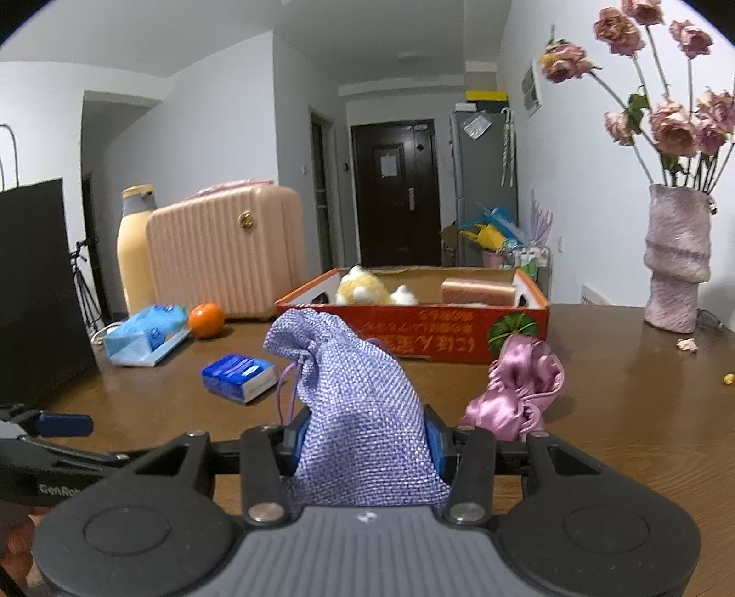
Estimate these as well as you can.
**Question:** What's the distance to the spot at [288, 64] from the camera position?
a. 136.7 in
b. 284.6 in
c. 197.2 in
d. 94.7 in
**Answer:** d

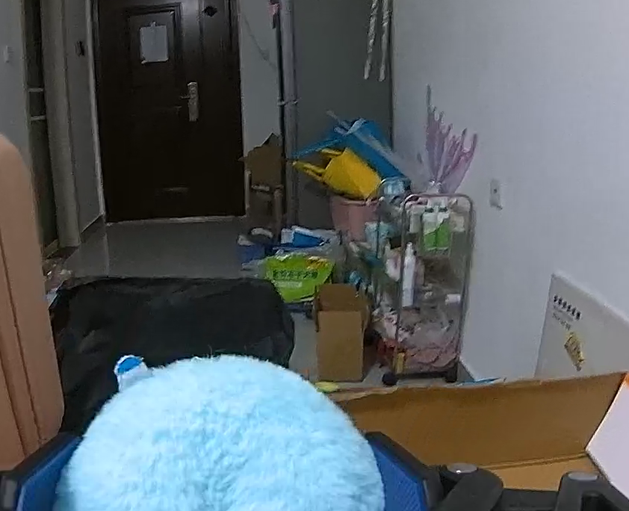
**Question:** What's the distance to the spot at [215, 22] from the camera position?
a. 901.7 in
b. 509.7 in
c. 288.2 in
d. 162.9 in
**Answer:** d

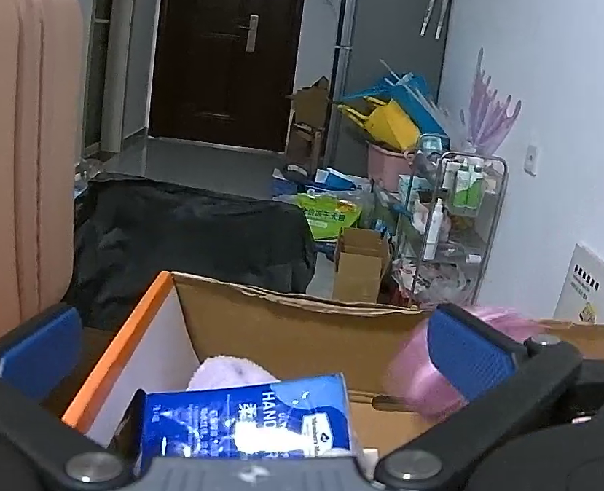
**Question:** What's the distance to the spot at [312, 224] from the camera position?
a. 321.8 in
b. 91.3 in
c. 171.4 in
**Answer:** b

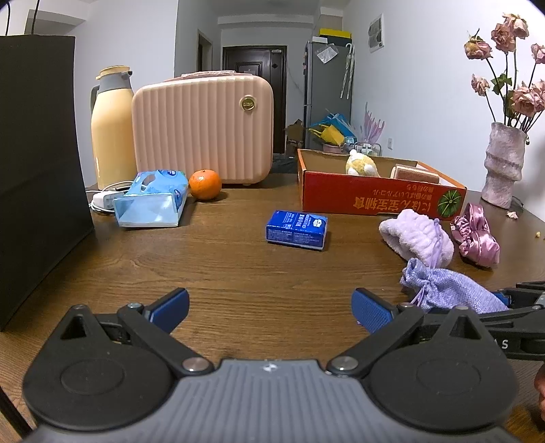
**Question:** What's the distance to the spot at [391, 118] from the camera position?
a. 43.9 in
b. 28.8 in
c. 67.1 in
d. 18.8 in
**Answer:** c

